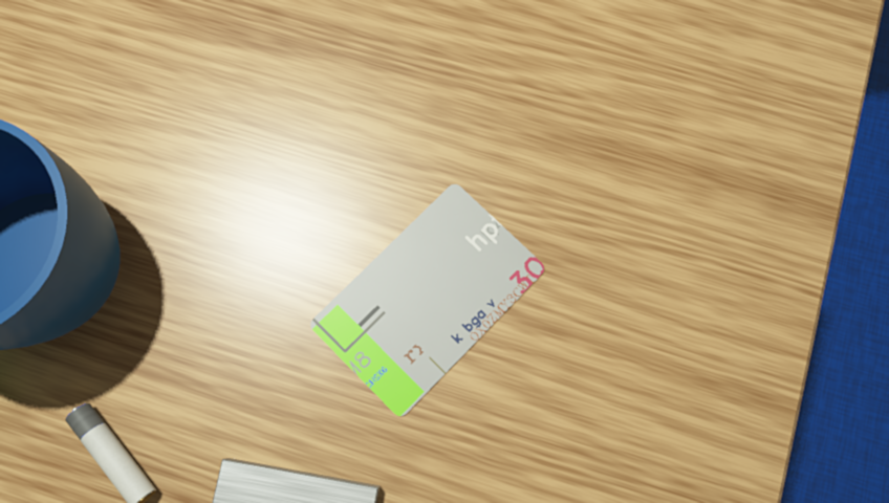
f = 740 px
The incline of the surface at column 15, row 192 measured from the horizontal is 73 degrees.
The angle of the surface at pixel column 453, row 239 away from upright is 90 degrees.
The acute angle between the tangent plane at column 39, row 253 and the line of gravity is 90 degrees.
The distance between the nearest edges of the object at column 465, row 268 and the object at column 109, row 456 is 0.08 metres.
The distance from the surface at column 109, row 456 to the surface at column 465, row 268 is 0.16 metres.
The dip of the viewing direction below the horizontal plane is 77 degrees.
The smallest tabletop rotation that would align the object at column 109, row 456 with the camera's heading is 42 degrees.
